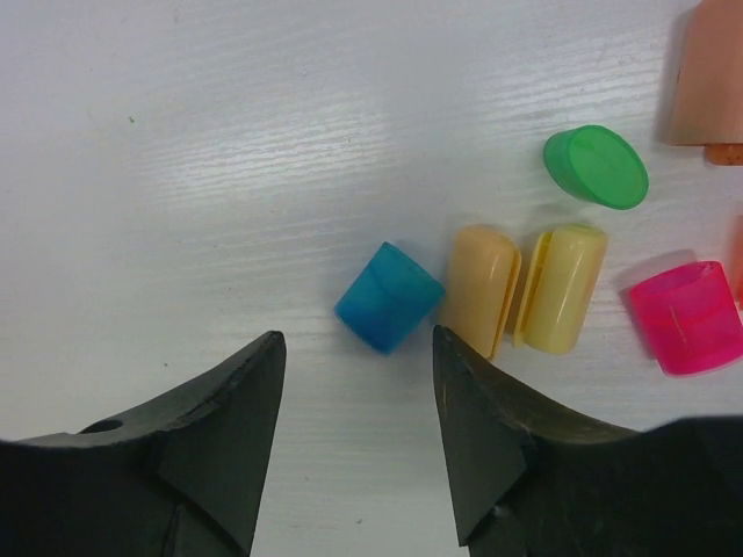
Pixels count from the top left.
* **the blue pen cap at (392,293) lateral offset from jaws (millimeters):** right by 12
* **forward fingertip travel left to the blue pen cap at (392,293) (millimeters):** 17
